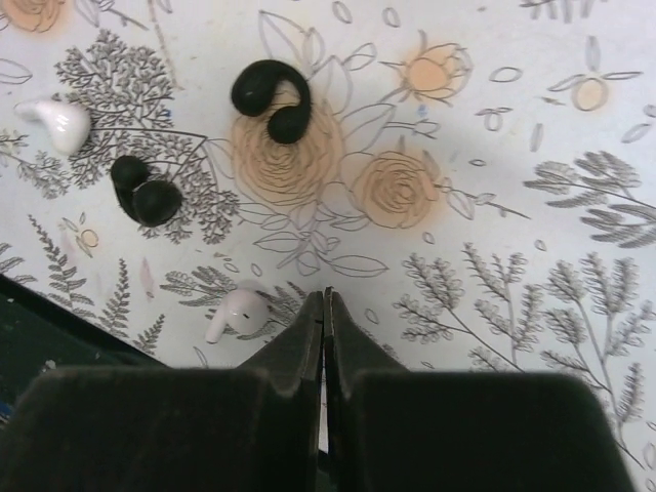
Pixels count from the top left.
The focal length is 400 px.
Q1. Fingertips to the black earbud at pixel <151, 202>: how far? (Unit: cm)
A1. 7.2 cm

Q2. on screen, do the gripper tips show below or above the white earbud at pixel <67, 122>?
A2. below

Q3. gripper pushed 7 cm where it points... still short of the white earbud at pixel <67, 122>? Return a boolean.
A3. false

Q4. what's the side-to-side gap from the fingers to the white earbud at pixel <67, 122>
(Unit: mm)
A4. 91 mm to the left

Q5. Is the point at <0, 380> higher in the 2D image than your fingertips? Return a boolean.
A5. false

